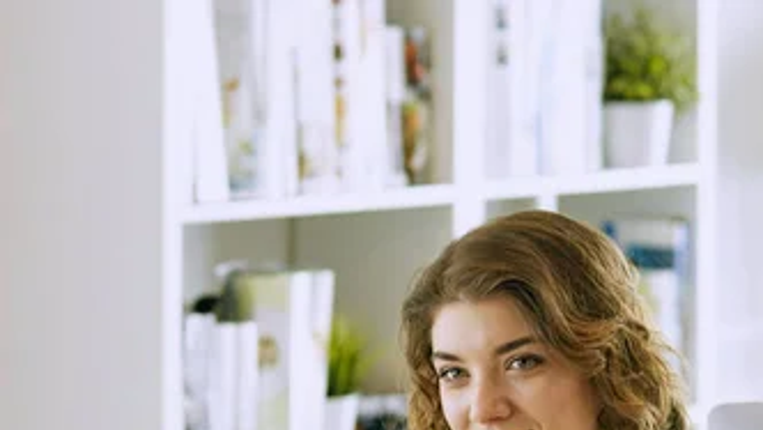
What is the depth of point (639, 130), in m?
4.626
